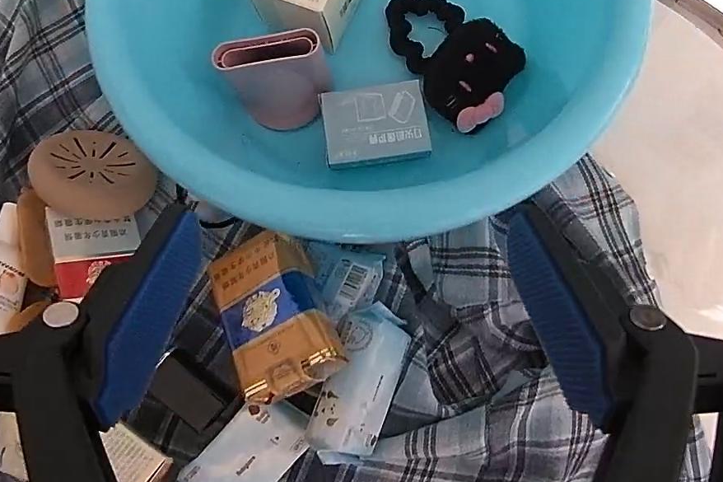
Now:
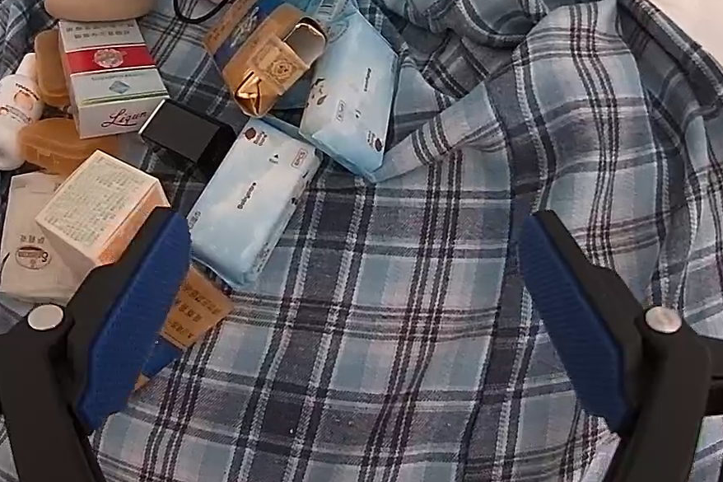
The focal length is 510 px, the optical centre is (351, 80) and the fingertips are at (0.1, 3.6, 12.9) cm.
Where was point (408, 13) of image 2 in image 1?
[433, 293]
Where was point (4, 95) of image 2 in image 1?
out of view
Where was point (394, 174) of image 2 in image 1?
[379, 459]
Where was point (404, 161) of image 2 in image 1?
[392, 454]
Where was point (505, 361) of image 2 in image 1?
out of view
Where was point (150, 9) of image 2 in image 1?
[149, 199]
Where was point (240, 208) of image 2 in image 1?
[238, 474]
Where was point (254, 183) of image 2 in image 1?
[253, 456]
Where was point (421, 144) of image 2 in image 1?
[411, 446]
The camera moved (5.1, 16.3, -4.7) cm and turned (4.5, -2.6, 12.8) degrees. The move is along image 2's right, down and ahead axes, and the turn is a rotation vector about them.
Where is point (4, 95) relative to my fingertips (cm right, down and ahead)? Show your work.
Same point in image 1: out of view, so can't triangulate
Estimated depth ≈ 26.7 cm
Right of the camera ≈ -21.9 cm
Down from the camera ≈ 0.9 cm
From the fingertips = (right, down, depth) − fingertips = (-21.9, 0.9, 26.7) − (0.1, 3.6, 12.9) = (-22.0, -2.7, 13.8) cm
Would the fingertips close on that exact spot? no
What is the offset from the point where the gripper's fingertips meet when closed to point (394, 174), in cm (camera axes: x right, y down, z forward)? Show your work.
Same point in image 1: (379, 459)
Lens distortion: too large to triangulate
Estimated depth ≈ 24.7 cm
Right of the camera = (x − centre x) × depth ÷ focal length = (394 − 351) × 24.7 ÷ 510 = 2.1 cm
Down from the camera = (y − centre y) × depth ÷ focal length = (174 − 80) × 24.7 ÷ 510 = 4.6 cm
From the fingertips = (right, down, depth) − fingertips = (2.1, 4.6, 24.7) − (0.1, 3.6, 12.9) = (2.0, 1.0, 11.8) cm
Would the fingertips close on that exact spot? no
